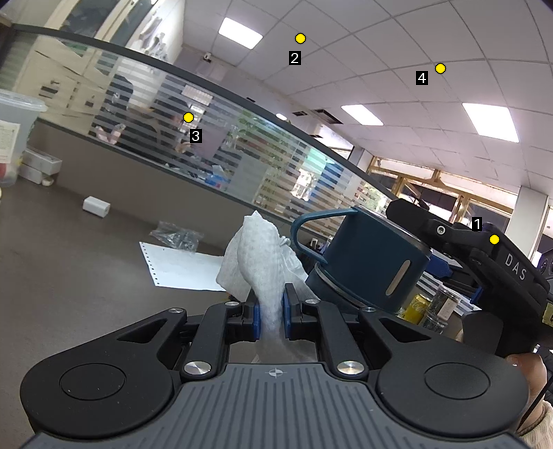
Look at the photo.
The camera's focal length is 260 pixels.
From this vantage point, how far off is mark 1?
8cm
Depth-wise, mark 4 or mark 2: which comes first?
mark 4
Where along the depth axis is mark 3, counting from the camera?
50cm
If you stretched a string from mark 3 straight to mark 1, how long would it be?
55cm
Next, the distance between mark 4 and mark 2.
158cm
